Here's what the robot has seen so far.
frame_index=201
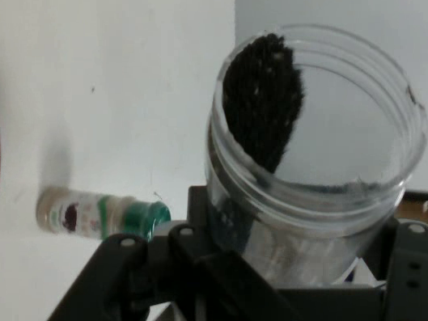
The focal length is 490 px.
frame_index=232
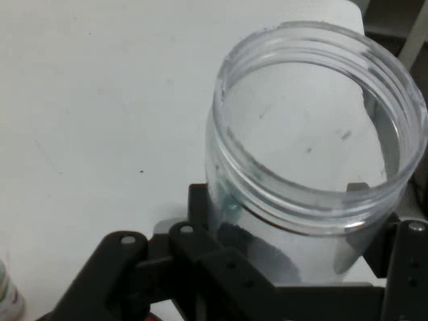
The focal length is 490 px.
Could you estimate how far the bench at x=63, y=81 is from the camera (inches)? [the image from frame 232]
23.9
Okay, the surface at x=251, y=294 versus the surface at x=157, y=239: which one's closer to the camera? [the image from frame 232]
surface at x=251, y=294
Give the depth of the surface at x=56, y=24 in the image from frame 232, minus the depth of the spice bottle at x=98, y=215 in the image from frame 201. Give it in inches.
11.8
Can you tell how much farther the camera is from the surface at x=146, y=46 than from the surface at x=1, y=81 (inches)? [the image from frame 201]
6.9
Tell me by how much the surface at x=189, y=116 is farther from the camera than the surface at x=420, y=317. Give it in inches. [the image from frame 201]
20.9
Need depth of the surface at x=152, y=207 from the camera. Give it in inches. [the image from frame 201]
14.2
